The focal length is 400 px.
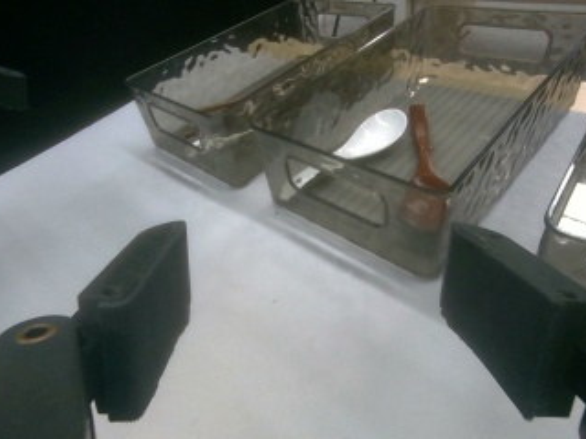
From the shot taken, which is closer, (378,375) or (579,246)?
(579,246)

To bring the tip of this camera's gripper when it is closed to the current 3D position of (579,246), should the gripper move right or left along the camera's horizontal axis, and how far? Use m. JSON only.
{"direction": "right", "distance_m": 0.118}

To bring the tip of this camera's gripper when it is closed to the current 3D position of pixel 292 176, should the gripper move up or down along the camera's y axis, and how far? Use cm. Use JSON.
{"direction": "up", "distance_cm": 3.8}

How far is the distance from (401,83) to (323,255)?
23.9 cm

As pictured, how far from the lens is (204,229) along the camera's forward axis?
1.091ft

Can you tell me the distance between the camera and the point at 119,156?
0.440 meters

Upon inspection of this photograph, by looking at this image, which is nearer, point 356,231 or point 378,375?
point 378,375

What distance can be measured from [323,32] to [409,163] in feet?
0.880

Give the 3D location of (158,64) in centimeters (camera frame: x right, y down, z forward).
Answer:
(-14.2, -16.3, 41.4)

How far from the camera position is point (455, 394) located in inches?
8.22

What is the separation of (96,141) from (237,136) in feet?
0.781

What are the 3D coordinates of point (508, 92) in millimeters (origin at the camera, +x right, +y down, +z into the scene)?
(212, -126, 398)

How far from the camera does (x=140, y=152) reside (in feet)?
1.442

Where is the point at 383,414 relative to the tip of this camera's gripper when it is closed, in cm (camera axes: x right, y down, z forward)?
(4.2, 9.4, 9.4)

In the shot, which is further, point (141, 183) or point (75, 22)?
point (75, 22)

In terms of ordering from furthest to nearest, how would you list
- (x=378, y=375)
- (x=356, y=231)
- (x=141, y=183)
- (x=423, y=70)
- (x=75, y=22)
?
(x=75, y=22), (x=423, y=70), (x=141, y=183), (x=356, y=231), (x=378, y=375)

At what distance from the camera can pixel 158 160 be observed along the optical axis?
423 millimetres

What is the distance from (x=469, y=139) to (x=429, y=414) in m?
0.245

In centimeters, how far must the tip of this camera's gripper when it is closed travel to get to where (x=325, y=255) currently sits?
18.0

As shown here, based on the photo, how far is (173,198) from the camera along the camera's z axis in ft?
1.212

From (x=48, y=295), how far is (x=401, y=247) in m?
0.269

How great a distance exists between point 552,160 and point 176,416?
331mm

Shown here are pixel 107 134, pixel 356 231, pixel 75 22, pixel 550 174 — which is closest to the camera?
pixel 356 231

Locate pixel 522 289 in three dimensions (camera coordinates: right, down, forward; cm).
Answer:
(3.7, 1.1, 6.6)

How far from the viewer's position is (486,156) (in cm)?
22.9

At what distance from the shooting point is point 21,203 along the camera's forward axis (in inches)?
15.87

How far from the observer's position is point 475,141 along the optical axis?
35.4 centimetres
